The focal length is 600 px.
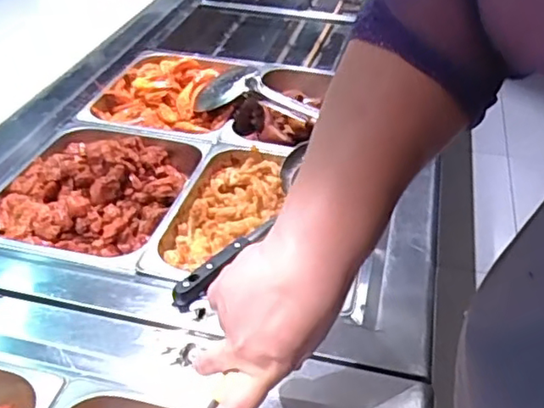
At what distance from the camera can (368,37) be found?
1.308ft

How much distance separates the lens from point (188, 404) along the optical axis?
1.829ft

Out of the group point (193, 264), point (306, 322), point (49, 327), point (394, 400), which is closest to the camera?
point (306, 322)

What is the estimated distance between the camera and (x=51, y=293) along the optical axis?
0.666m

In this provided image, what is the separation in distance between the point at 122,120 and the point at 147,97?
80mm

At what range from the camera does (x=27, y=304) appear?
2.120ft

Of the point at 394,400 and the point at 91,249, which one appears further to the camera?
the point at 91,249

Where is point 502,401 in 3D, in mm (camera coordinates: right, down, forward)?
(83, 72, 216)

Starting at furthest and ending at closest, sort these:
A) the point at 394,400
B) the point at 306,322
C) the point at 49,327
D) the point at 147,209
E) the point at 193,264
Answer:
the point at 147,209, the point at 193,264, the point at 49,327, the point at 394,400, the point at 306,322

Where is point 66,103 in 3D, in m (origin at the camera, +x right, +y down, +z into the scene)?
(-0.352, -0.169, 1.041)

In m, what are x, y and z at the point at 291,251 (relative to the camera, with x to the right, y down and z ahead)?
(0.012, 0.031, 0.388)

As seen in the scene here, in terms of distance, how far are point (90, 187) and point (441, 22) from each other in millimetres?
596

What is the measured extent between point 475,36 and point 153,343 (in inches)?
16.50

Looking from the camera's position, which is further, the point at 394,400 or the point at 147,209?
the point at 147,209

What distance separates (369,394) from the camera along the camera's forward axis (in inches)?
22.42

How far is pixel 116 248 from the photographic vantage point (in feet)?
2.617

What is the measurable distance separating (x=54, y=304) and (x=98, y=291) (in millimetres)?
49

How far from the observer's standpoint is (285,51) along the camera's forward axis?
6.061 feet

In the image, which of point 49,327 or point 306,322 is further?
point 49,327

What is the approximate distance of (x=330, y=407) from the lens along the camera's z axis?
1.833 ft

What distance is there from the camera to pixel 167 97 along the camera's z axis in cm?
112.0

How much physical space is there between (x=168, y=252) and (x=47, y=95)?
18.59 inches

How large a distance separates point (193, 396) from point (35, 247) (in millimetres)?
321
